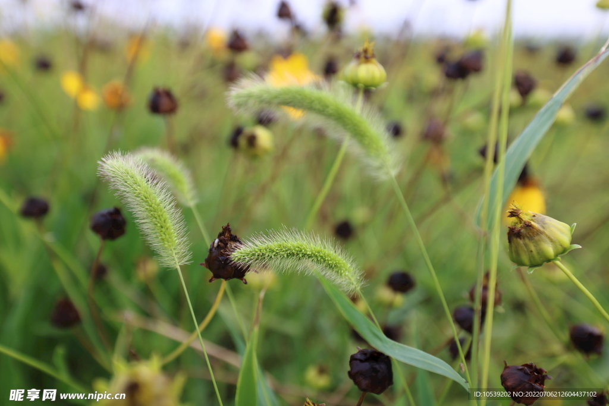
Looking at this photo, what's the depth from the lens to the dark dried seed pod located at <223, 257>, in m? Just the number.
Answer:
0.119
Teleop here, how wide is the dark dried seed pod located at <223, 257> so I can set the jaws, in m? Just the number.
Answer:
0.012
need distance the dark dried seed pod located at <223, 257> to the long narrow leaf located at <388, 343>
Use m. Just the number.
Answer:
0.051
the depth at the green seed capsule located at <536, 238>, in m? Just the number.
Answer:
0.124
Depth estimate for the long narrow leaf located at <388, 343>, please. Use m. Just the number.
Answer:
0.128
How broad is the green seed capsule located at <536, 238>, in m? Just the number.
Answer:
0.015
